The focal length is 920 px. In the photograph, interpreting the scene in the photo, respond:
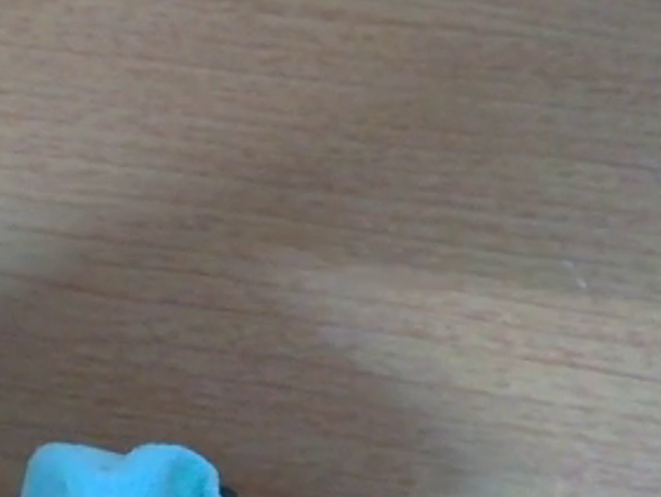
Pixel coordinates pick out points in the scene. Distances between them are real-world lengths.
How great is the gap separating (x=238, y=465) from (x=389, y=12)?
67mm

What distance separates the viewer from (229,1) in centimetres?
12.0

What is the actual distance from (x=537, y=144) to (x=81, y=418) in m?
0.074

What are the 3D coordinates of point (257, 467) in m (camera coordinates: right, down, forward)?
(-0.011, 0.032, 0.135)

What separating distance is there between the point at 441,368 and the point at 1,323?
0.063 m

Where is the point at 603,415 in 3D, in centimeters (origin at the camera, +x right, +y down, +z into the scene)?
(3.6, 2.3, 13.5)

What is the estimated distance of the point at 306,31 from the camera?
12.1cm

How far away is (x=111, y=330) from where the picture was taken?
13.0 centimetres

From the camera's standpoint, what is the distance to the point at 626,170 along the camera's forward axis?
0.416ft

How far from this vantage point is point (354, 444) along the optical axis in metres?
0.135

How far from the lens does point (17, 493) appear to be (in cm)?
13.6

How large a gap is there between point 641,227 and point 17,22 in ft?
0.286

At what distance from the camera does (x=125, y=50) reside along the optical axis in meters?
0.121

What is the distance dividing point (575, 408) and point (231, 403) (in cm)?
4.7

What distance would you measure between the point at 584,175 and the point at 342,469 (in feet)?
0.172

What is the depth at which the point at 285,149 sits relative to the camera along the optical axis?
125 mm

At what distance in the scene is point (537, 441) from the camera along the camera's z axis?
136mm

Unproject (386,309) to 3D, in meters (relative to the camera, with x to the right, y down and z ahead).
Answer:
(0.007, 0.008, 0.130)
